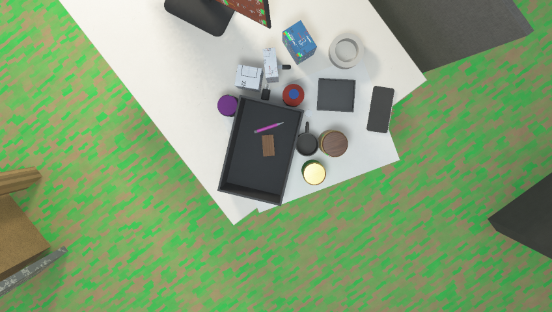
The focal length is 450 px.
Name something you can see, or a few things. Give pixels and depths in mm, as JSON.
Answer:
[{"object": "jar", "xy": [332, 143], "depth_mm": 1374}, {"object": "box", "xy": [270, 65], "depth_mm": 1333}]

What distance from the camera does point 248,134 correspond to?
60.12 inches

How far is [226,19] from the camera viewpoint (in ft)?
4.900

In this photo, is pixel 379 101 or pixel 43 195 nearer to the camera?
pixel 379 101

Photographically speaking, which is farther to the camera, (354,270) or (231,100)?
(354,270)

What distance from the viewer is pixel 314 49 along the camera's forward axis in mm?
1385

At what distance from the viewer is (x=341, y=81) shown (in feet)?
4.951

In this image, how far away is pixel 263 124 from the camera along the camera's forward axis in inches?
59.99

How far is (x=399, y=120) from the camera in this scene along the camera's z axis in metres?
2.409

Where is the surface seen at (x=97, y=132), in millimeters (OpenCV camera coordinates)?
(-961, -128, 2439)

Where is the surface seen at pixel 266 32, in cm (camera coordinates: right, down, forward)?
(-3.1, -41.1, 150.5)

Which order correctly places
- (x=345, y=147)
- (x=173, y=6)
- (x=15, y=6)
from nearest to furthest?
(x=345, y=147) < (x=173, y=6) < (x=15, y=6)

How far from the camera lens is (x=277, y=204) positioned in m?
1.374

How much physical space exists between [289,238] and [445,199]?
87.0 cm

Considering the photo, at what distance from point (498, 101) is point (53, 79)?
2380mm

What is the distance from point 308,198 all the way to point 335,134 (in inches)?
43.94

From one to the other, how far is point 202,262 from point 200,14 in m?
1.454

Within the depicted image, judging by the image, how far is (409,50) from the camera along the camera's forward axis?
1.853 meters
